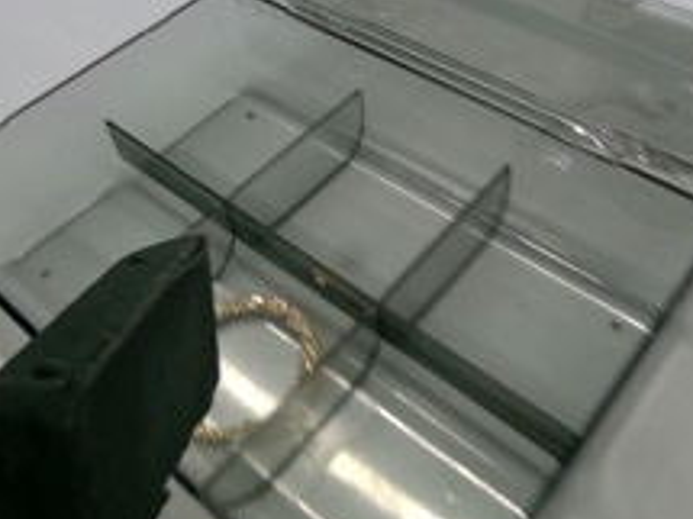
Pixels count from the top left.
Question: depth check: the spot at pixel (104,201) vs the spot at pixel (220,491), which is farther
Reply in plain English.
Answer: Of the spot at pixel (104,201) and the spot at pixel (220,491), the one sitting further away is the spot at pixel (104,201).

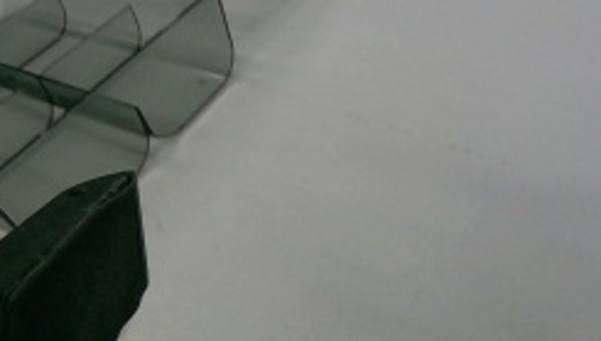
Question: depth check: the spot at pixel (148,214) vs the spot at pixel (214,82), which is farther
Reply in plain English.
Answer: Of the spot at pixel (148,214) and the spot at pixel (214,82), the one sitting further away is the spot at pixel (214,82).

